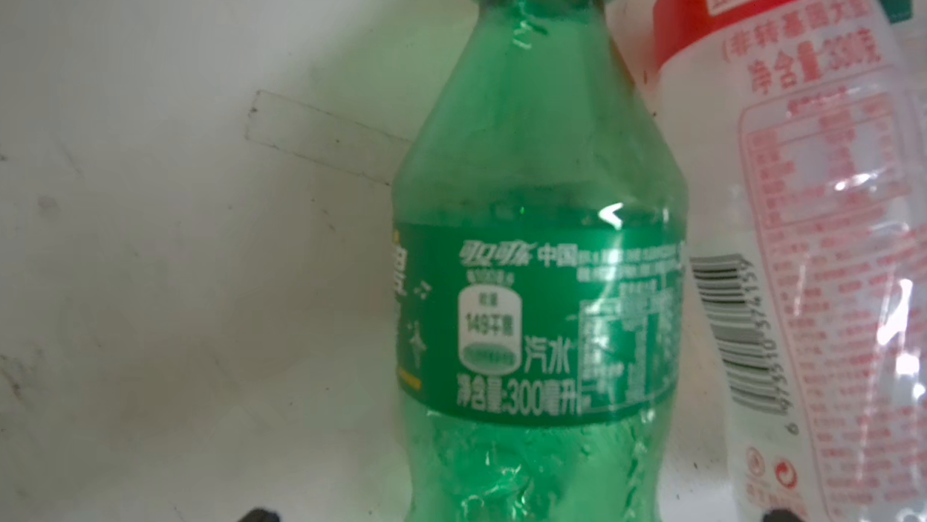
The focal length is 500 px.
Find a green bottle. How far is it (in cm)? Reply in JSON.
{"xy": [541, 192], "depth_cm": 8.2}
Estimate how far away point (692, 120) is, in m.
0.110
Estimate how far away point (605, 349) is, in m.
0.083
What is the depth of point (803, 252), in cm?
9.9
